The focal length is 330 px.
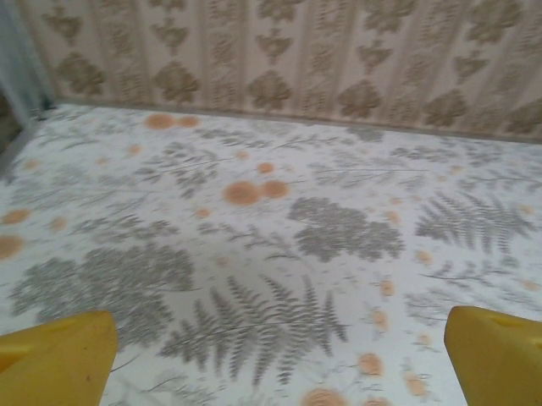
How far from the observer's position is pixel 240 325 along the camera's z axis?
0.941 feet

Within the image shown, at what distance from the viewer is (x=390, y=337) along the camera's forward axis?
0.29 metres

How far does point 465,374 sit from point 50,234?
1.209 feet

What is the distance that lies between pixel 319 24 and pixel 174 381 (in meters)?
0.44

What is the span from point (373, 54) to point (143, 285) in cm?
42.2

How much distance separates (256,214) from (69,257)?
191mm

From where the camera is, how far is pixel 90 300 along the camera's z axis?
0.29 m

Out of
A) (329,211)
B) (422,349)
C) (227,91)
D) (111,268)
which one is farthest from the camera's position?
(227,91)

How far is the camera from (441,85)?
1.632 ft

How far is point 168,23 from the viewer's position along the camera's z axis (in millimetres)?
440

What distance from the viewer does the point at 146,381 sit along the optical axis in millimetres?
251

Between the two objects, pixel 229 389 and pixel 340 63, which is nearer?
pixel 229 389

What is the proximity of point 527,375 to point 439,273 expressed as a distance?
0.30 m

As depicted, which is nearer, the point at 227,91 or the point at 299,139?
the point at 299,139

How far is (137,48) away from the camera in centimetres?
46.5

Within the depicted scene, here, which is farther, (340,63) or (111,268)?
(340,63)

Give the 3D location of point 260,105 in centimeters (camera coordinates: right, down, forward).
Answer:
(-2.2, -15.8, 52.9)

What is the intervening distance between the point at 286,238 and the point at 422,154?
26.0cm

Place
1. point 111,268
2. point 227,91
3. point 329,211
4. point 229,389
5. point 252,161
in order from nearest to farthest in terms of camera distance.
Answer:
point 229,389, point 111,268, point 329,211, point 252,161, point 227,91

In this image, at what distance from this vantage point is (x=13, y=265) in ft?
1.00

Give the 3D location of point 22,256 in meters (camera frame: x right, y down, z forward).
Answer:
(-0.239, 0.051, 0.311)

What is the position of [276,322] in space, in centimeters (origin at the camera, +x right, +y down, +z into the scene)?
(0.2, 10.6, 29.1)

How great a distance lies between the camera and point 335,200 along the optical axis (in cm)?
39.9
